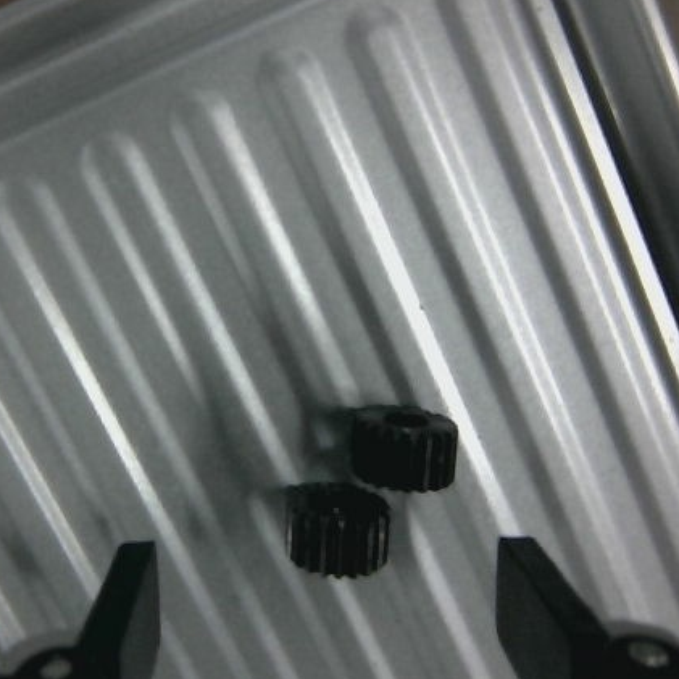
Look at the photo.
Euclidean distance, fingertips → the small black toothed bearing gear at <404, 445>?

Right now, the small black toothed bearing gear at <404, 445> is 4 cm from the gripper tips.

